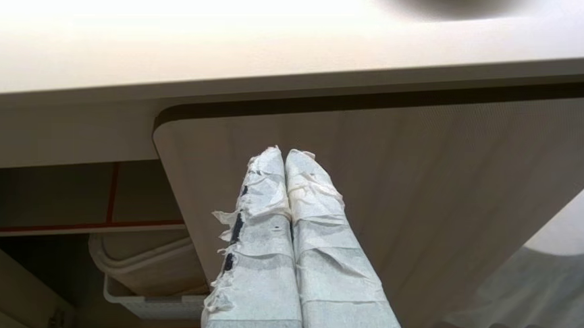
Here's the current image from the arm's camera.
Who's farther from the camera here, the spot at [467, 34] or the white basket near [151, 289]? white basket near [151, 289]
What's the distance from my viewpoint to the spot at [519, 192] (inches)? 18.0
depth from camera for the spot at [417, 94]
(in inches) 13.4
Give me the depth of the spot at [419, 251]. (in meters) 0.563
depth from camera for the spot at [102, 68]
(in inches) 12.1
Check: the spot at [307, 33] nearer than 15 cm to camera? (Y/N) N
